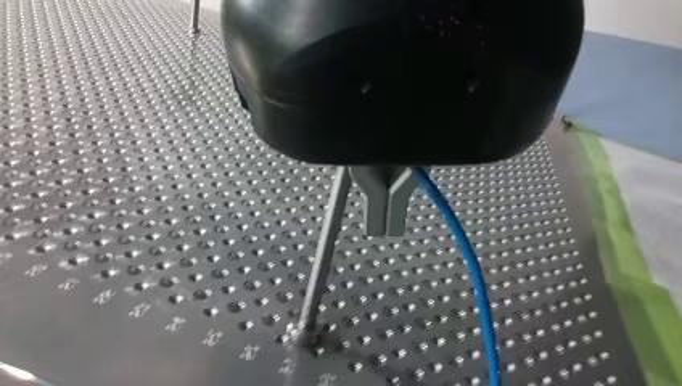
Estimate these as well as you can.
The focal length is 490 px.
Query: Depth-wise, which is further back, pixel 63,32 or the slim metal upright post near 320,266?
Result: Pixel 63,32.
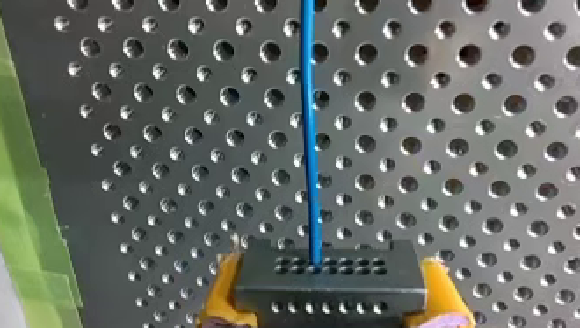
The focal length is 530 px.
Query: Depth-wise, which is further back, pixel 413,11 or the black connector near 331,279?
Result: Pixel 413,11.
